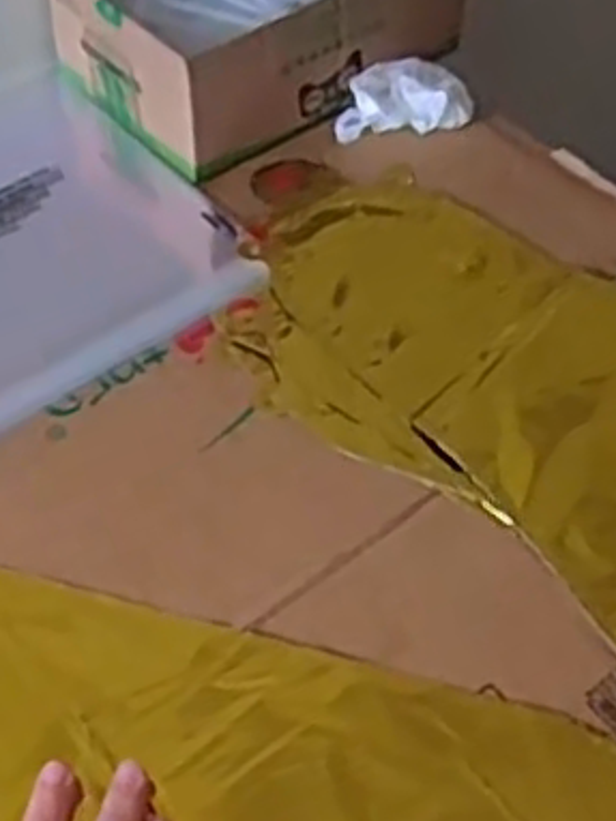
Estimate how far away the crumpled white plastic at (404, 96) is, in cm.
64.4
